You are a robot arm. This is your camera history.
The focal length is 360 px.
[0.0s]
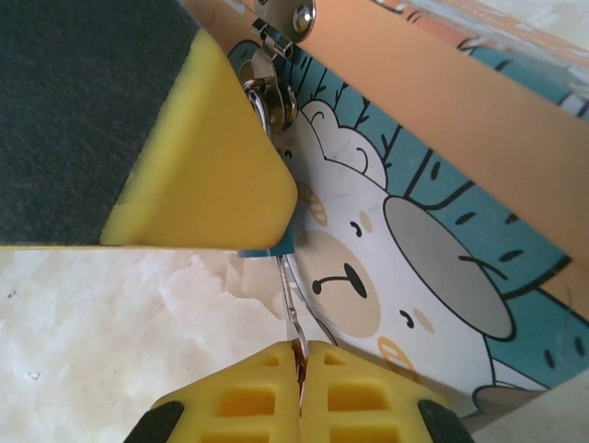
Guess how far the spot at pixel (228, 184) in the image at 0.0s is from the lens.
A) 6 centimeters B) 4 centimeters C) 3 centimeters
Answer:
A) 6 centimeters
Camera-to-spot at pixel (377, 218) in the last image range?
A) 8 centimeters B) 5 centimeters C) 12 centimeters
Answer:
A) 8 centimeters
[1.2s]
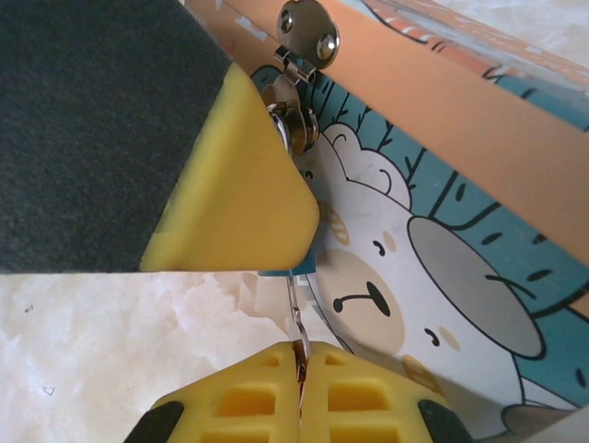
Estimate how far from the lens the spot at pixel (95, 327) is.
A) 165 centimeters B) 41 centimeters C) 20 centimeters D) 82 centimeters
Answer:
C) 20 centimeters
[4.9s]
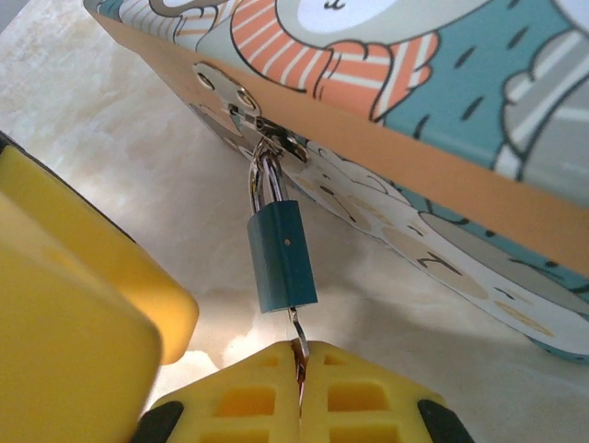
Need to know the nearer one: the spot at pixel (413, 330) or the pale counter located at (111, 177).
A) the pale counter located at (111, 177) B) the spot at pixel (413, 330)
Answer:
B) the spot at pixel (413, 330)
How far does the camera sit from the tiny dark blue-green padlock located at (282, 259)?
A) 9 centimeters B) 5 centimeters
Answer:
A) 9 centimeters
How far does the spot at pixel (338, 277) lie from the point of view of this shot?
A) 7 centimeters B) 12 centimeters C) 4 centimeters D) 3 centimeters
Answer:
B) 12 centimeters
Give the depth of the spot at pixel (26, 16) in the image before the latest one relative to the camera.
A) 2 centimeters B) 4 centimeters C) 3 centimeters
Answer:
B) 4 centimeters
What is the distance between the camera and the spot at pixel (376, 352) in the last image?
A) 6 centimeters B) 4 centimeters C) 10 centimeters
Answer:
C) 10 centimeters
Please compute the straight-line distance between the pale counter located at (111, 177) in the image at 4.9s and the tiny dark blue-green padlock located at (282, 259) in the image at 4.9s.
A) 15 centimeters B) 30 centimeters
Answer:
A) 15 centimeters
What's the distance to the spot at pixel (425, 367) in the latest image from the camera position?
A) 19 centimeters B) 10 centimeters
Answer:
B) 10 centimeters
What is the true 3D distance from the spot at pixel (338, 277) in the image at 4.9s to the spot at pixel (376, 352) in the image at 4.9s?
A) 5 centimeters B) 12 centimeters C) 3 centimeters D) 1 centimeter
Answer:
C) 3 centimeters
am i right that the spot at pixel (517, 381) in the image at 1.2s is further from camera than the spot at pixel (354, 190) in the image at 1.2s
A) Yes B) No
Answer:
B) No
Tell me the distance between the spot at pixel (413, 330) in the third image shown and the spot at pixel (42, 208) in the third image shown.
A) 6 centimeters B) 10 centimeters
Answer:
B) 10 centimeters
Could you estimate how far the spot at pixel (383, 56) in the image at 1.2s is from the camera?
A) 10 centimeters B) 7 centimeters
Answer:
B) 7 centimeters
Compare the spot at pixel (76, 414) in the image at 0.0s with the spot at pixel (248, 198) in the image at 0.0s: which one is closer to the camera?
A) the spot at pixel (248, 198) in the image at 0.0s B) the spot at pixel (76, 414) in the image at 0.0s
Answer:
A) the spot at pixel (248, 198) in the image at 0.0s
